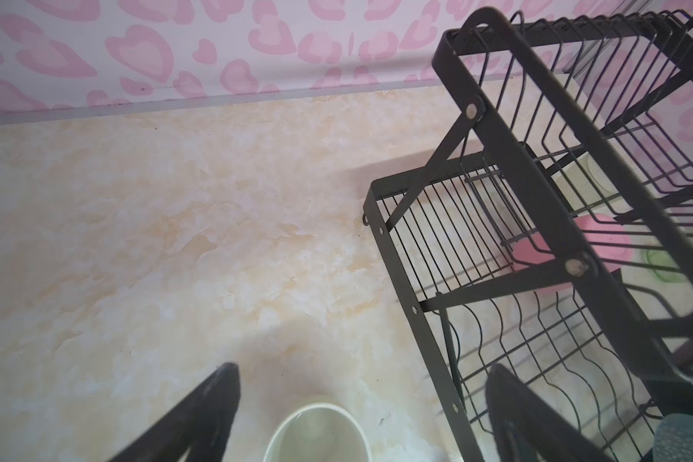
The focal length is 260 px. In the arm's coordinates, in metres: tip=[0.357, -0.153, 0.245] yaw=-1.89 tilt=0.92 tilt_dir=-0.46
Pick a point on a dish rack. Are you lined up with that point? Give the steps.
Dish rack: at (663, 222)
Going straight down, the gripper lands at: (321, 367)
Gap right in the picture ≈ 0.106 m
Gap up in the picture ≈ 0.048 m
Picture right, in the arm's axes = (cos(yaw), sin(yaw)) = (cos(-1.89), sin(-1.89)) = (-0.314, -0.949)
Picture up, in the arm's axes = (-sin(yaw), cos(yaw)) = (0.949, -0.314)
Move = gap right · picture right + gap up · picture up = 0.106 · (-0.314, -0.949) + 0.048 · (0.949, -0.314) = (0.012, -0.116) m
Goal = tip + move = (0.357, -0.153) + (0.012, -0.116) = (0.369, -0.269) m
Length of the move = √(0.012² + (-0.116)²) = 0.117 m
Lined up (within 0.02 m)? 0.117 ≥ 0.02, so no
